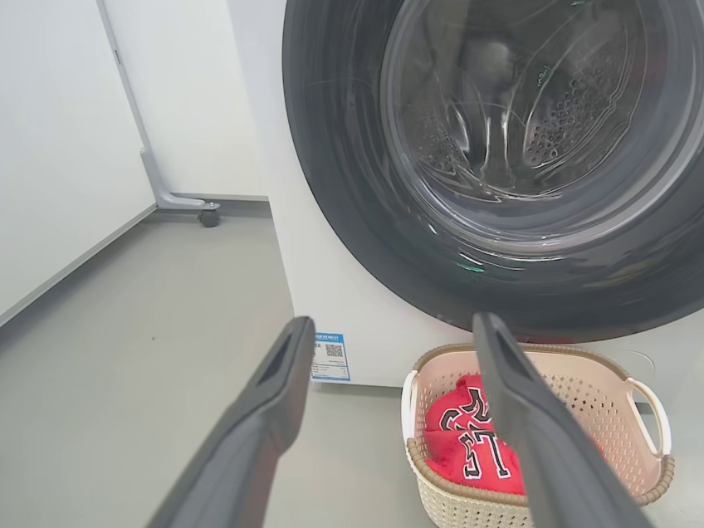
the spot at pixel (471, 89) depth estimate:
41.4 centimetres.
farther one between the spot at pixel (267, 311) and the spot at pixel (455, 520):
The spot at pixel (267, 311).
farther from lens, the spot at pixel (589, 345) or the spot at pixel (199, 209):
The spot at pixel (199, 209).
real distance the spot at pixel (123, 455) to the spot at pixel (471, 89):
66.7 centimetres.
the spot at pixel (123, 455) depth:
61.1 centimetres.
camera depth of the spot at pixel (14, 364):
79.7 centimetres.
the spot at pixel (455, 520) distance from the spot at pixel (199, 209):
103.7 centimetres.
